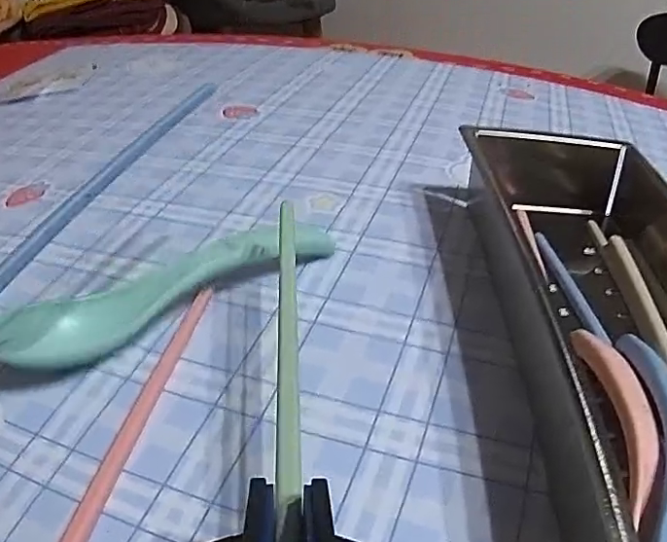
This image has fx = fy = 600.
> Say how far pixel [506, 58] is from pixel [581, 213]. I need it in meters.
1.032
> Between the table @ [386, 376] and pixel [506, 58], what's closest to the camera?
table @ [386, 376]
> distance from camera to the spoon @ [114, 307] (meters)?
0.208
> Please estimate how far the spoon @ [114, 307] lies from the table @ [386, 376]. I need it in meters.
0.101
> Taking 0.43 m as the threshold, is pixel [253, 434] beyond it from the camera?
no
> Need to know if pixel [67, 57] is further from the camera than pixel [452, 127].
yes
